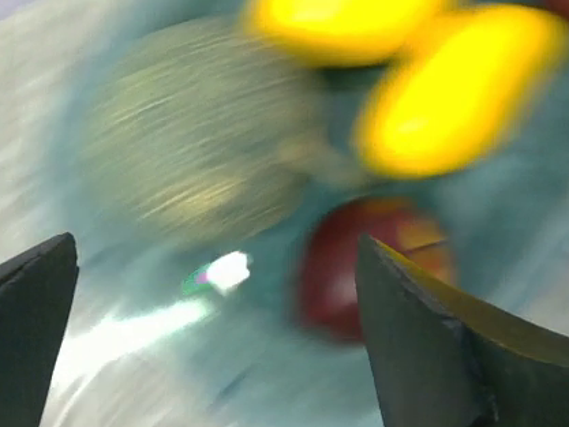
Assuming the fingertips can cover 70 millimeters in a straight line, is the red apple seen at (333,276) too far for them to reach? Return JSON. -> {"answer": true}
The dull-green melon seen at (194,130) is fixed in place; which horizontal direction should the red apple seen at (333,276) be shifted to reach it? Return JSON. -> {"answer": "left"}
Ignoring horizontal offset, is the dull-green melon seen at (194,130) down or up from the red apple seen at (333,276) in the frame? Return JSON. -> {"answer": "up"}
